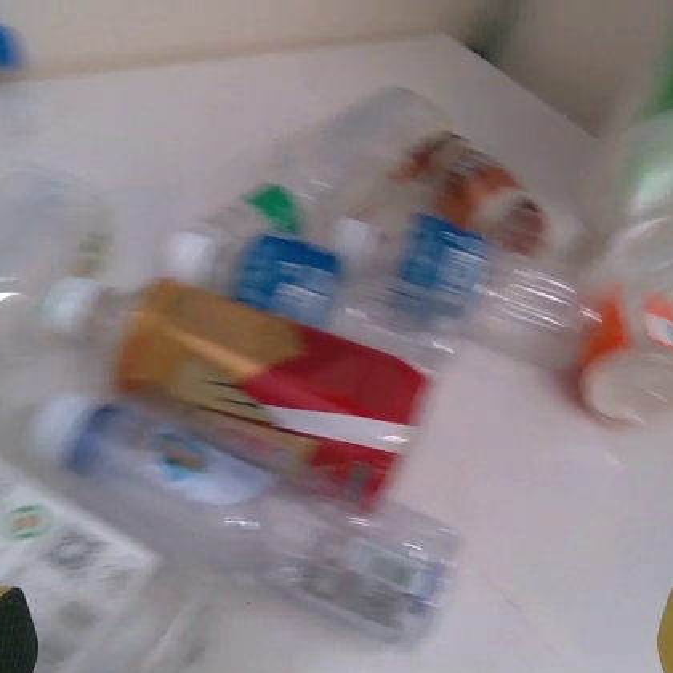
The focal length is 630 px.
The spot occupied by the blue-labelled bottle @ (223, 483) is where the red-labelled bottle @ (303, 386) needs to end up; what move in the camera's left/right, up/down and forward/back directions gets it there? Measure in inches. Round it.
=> left 2, down 2, forward 1
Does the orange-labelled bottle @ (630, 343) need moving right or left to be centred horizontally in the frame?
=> left
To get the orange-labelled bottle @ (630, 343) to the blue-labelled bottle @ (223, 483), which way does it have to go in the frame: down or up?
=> down
